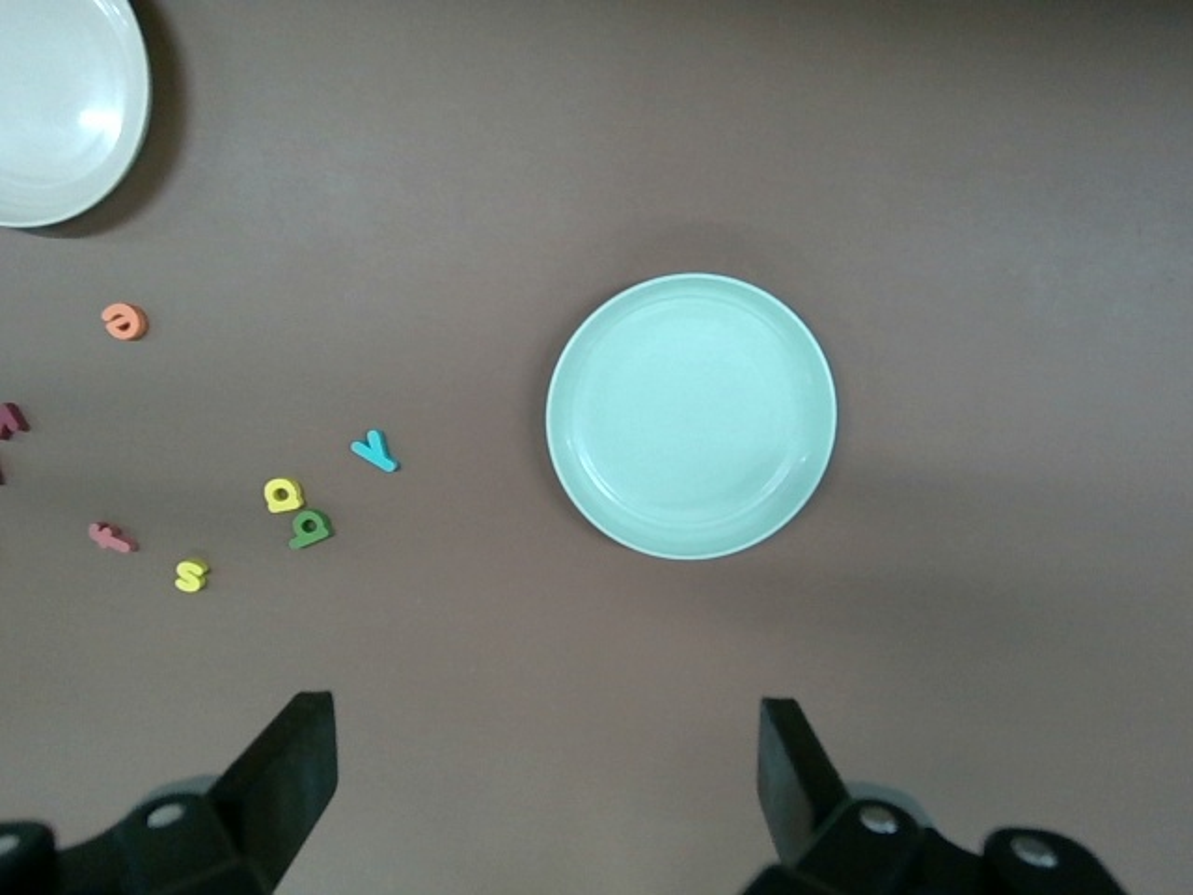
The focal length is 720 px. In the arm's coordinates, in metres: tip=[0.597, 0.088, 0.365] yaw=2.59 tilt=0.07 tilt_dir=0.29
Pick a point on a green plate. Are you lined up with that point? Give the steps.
Green plate: at (690, 418)
Where the gripper would land: (603, 450)
Offset right in the picture ≈ 0.061 m
Offset up in the picture ≈ 0.022 m
Picture right, in the arm's axes = (cos(yaw), sin(yaw)) = (cos(2.59), sin(2.59)) = (-0.852, 0.524)
Picture up, in the arm's axes = (-sin(yaw), cos(yaw)) = (-0.524, -0.852)
Move = offset right * picture right + offset up * picture up = 0.061 * (-0.852, 0.524) + 0.022 * (-0.524, -0.852) = (-0.064, 0.013) m
Goal = tip + move = (0.597, 0.088) + (-0.064, 0.013) = (0.533, 0.101) m
Length of the move = sqrt((-0.064)^2 + 0.013^2) = 0.065 m
Lined up (within 0.02 m)? 0.065 >= 0.02, so no
